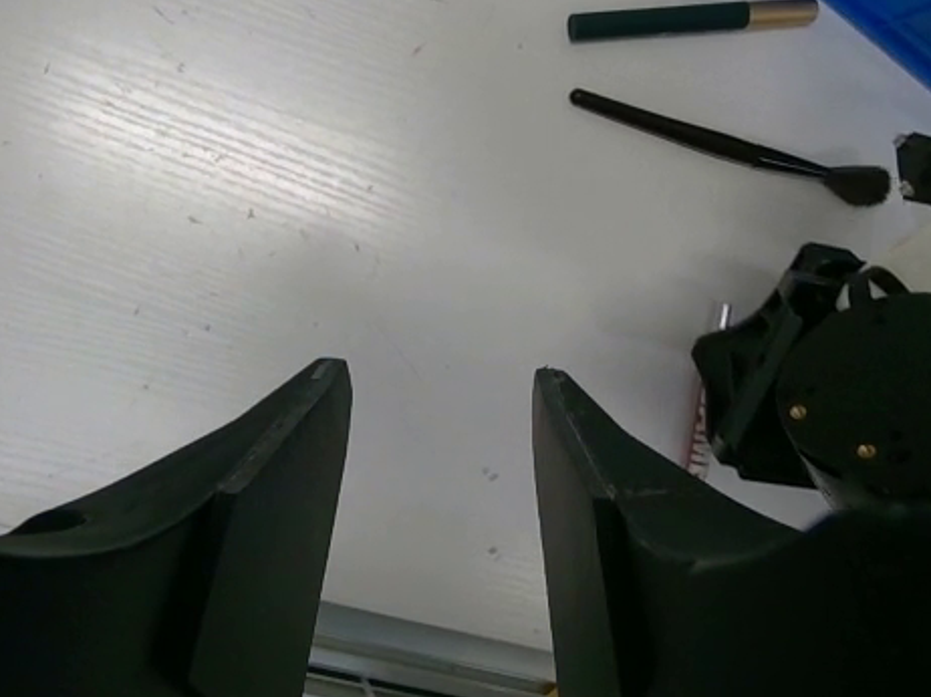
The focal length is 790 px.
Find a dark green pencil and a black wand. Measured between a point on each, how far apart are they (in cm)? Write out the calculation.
Dark green pencil: at (690, 17), depth ≈ 39.1 cm
Black wand: at (730, 148), depth ≈ 40.5 cm
Difference across the image ≈ 6.7 cm
Depth difference = 40.5 − 39.1 = 1.4 cm
Total distance = √(difference across the image² + depth difference²) = √(6.7² + 1.4²) = 6.8 cm
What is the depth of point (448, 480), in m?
0.40
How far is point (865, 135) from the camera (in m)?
0.42
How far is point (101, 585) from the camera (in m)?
0.05
